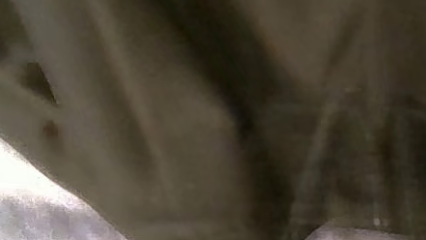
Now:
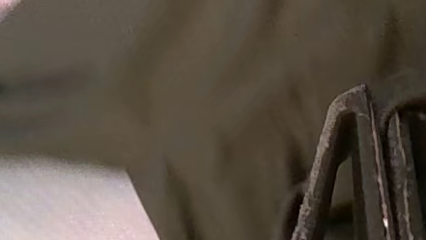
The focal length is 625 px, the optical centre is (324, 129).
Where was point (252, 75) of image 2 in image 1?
out of view
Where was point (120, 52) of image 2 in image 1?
out of view
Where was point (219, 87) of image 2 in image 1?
out of view
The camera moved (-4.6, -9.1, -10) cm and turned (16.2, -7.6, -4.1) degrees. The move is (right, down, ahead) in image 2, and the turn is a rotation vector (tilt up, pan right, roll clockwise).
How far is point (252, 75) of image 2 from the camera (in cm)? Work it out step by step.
Same point in image 1: out of view, so can't triangulate
Depth by eye ~ 21.6 cm
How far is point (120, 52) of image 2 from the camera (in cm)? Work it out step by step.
Same point in image 1: out of view, so can't triangulate
Depth by eye ~ 23.5 cm
